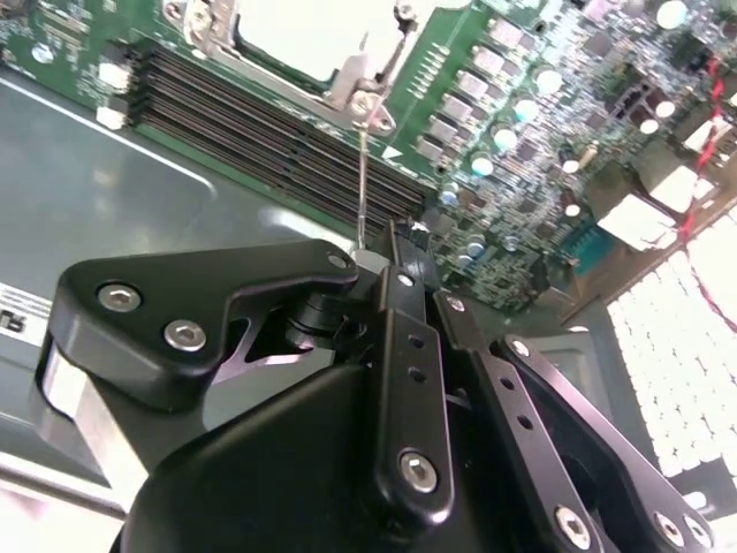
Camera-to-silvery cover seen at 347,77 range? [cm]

Close to 17.8 centimeters.

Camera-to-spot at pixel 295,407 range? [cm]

Close to 7.5 centimeters.

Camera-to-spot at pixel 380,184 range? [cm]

Close to 21.2 centimeters.

